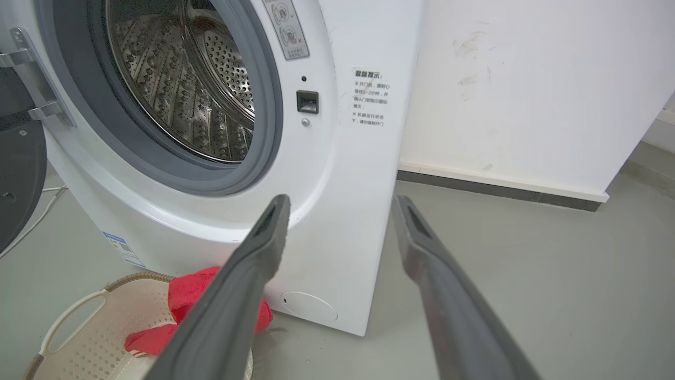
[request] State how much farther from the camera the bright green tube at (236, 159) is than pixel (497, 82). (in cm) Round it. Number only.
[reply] No bright green tube visible
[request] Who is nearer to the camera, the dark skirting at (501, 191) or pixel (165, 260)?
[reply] pixel (165, 260)
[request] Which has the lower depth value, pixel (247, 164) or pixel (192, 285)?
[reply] pixel (247, 164)
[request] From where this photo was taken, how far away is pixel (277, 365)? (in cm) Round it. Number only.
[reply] 50
